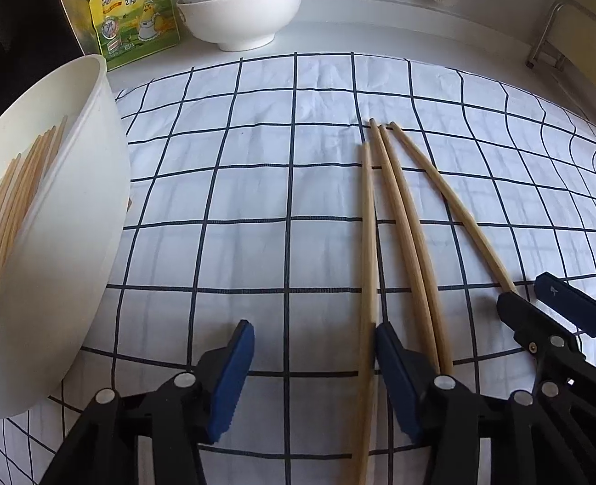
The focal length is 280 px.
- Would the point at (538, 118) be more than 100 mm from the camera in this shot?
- Yep
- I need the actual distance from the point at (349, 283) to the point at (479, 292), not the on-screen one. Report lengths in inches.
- My estimate is 2.9 in.
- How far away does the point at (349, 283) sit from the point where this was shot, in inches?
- 5.2 in.
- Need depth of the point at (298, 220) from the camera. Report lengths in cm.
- Roughly 14.9 cm from the viewpoint.
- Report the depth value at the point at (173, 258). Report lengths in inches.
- Looks like 5.7 in.
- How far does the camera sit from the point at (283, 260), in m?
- That's 0.139 m.
